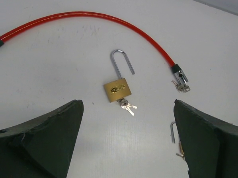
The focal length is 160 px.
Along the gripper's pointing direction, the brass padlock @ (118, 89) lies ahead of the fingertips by 5.7 inches.
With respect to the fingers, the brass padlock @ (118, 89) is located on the left.
